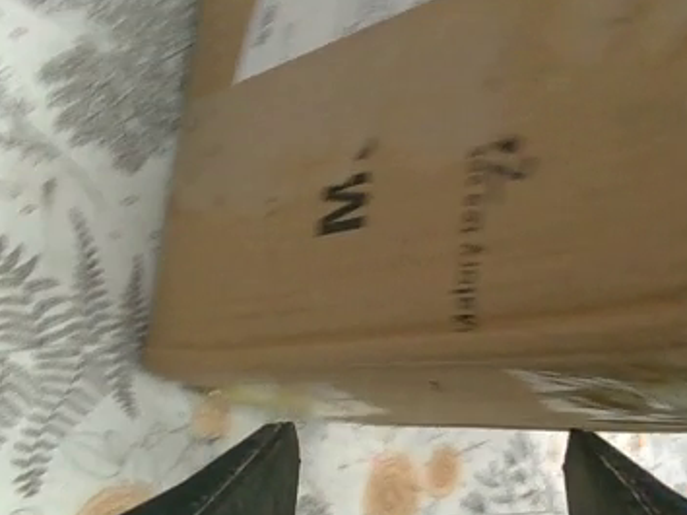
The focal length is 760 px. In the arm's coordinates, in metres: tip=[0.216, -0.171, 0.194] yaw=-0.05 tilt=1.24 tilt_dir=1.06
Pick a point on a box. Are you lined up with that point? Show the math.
Box: pixel (505, 175)
Spot straight below the gripper: (26, 444)
Gap right in the picture ≈ 0.032 m
Gap up in the picture ≈ 0.065 m
Picture right, in the arm's axes = (cos(yaw), sin(yaw)) = (cos(-0.05), sin(-0.05)) = (0.999, -0.050)
Picture up, in the arm's axes = (-sin(yaw), cos(yaw)) = (0.050, 0.999)
Move = gap right * picture right + gap up * picture up = 0.032 * (0.999, -0.050) + 0.065 * (0.050, 0.999) = (0.035, 0.063) m
Target = tip + move = (0.216, -0.171) + (0.035, 0.063) = (0.251, -0.108) m
Distance to move = sqrt(0.035^2 + 0.063^2) = 0.072 m
Lined up (within 0.02 m)? 0.072 >= 0.02, so no
